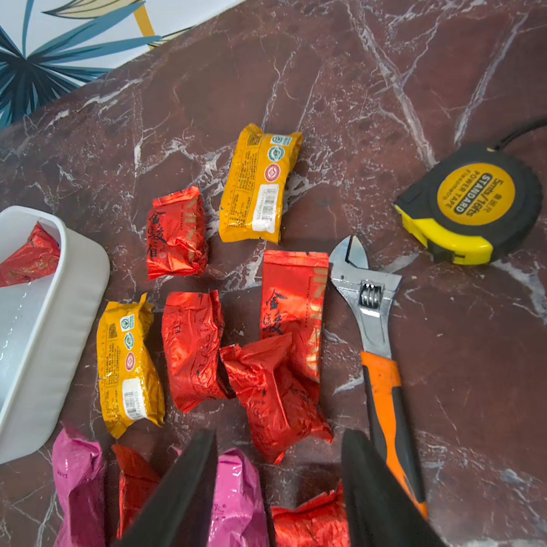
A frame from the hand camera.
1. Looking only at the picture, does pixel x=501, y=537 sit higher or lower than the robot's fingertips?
lower
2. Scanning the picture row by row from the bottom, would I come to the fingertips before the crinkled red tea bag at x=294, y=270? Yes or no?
yes
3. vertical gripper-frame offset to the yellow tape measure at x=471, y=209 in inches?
up: 1.3 inches
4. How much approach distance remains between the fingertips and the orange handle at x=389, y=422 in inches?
approximately 3.0 inches
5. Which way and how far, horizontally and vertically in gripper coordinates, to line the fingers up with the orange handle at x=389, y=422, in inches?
right: 2.9 inches and down: 3.4 inches
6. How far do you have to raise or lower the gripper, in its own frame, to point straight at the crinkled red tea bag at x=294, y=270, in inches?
down: 0.9 inches
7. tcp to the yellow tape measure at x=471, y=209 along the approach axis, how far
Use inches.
approximately 4.9 inches
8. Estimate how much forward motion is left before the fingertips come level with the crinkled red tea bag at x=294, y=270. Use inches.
approximately 6.2 inches
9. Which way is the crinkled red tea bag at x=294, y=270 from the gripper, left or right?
right
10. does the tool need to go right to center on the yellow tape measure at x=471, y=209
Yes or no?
yes
